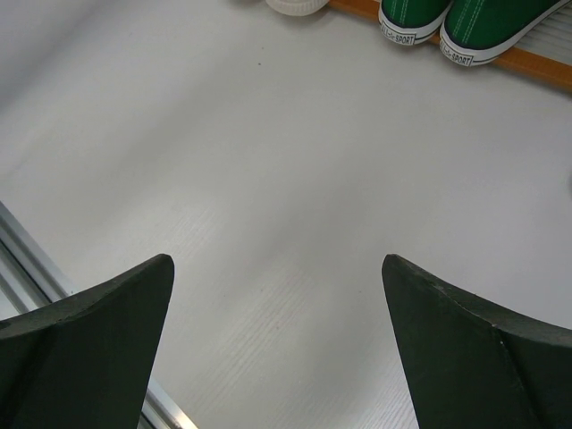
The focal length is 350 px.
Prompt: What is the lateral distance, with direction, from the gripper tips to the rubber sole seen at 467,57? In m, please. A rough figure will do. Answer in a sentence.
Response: The side-to-side move that centers the gripper on the rubber sole seen at 467,57 is 0.18m to the right.

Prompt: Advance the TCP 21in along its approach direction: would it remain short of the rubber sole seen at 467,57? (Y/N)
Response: N.

